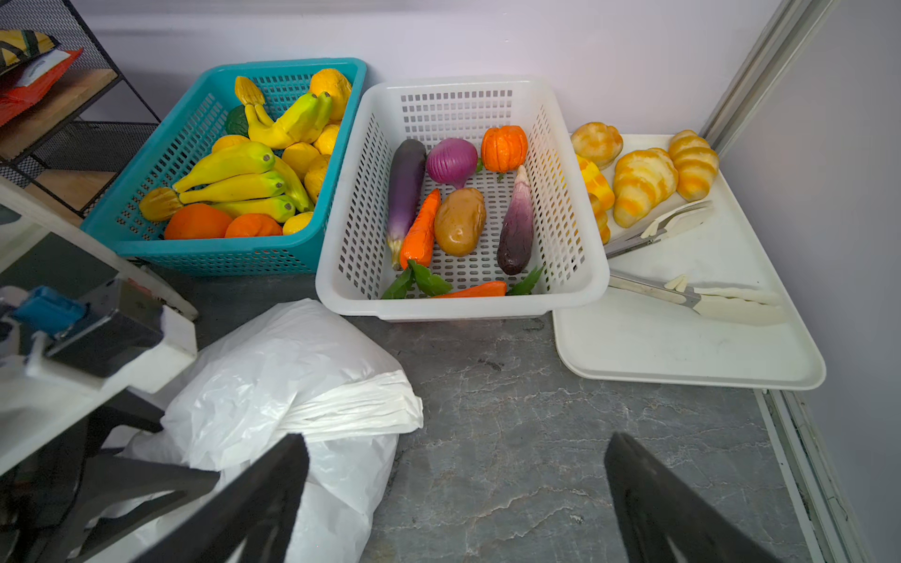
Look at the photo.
| the flat folded handle span | 9.4 cm |
| the flat folded handle width estimate | 3.6 cm |
| lens-to-flat folded handle distance | 22.8 cm |
